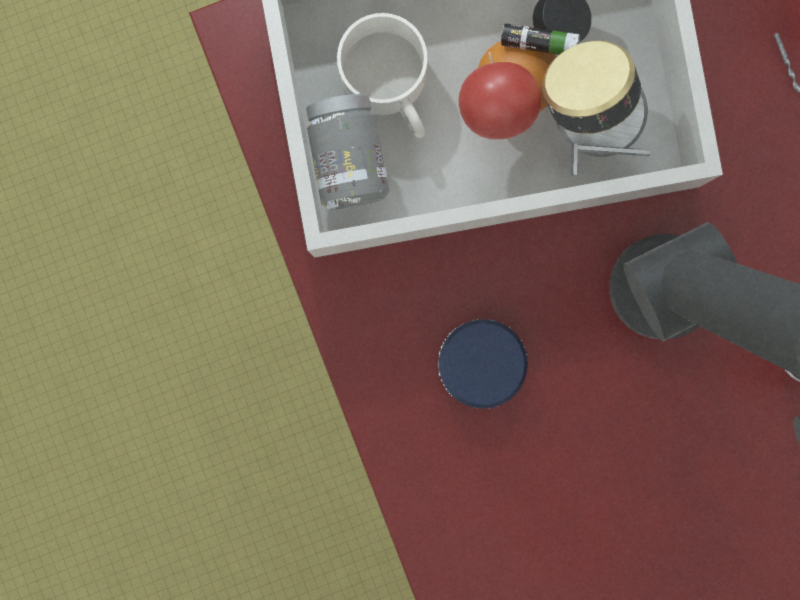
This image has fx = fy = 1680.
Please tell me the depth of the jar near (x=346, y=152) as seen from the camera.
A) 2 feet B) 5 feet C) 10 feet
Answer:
B
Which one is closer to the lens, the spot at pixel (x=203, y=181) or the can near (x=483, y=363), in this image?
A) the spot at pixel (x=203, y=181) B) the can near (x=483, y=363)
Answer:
B
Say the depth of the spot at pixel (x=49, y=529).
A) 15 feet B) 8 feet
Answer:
B
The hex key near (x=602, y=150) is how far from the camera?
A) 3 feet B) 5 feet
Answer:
B
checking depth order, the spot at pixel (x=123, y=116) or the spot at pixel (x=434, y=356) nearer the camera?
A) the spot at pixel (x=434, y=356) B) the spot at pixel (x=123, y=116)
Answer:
A
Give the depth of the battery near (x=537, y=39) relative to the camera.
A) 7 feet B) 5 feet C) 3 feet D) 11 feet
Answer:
B
